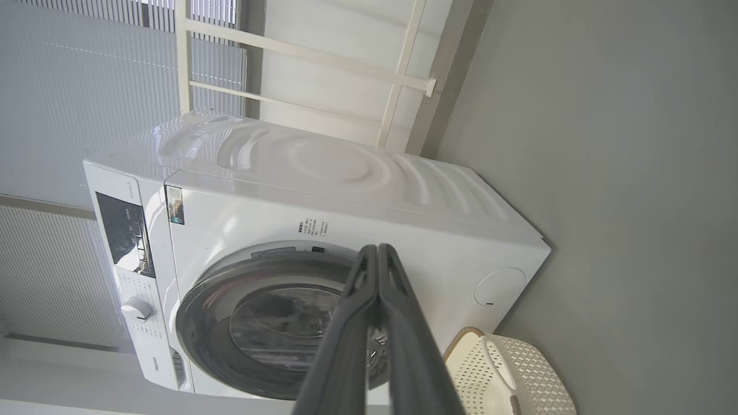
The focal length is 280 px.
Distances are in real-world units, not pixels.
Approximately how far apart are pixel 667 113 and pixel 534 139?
10.64 inches

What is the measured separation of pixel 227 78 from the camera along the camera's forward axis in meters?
1.040

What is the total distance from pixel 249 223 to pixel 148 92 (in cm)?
102.3

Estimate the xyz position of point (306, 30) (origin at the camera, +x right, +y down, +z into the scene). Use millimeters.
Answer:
(-215, -630, 1003)

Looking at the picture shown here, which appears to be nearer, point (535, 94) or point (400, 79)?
point (535, 94)

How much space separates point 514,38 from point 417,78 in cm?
39.2

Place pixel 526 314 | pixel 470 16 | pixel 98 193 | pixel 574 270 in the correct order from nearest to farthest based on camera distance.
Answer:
pixel 98 193 < pixel 574 270 < pixel 526 314 < pixel 470 16

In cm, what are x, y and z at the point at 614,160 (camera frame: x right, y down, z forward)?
(41.0, -7.5, 45.0)

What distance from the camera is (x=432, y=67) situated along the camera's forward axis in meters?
1.125

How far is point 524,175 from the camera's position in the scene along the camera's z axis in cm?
65.7

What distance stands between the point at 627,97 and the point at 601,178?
137 mm

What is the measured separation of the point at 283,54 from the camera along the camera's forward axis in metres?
1.036

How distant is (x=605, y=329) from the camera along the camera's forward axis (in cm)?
42.3

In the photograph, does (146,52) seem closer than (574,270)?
No

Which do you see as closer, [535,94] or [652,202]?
[652,202]

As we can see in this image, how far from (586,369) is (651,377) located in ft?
0.330

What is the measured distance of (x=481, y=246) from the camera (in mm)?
477

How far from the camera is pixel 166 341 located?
1.592 ft

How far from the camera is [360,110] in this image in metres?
1.159

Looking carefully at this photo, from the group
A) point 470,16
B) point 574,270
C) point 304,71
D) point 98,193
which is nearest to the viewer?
point 98,193

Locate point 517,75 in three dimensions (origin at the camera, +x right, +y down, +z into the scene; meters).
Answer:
(0.401, -0.347, 0.737)

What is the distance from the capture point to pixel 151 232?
38.8cm

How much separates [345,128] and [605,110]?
0.888 metres
